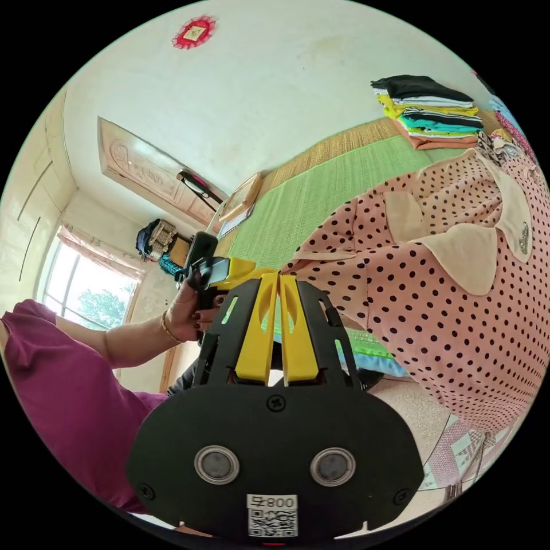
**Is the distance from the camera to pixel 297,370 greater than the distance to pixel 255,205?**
Nope.

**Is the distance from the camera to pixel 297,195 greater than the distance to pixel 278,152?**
Nope.

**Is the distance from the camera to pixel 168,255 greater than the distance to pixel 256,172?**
Yep.

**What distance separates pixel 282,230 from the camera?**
641 millimetres.

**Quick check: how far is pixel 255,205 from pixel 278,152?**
423 millimetres.

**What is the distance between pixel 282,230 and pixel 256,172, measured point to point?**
804 millimetres.

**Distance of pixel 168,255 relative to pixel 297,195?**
2435 millimetres.

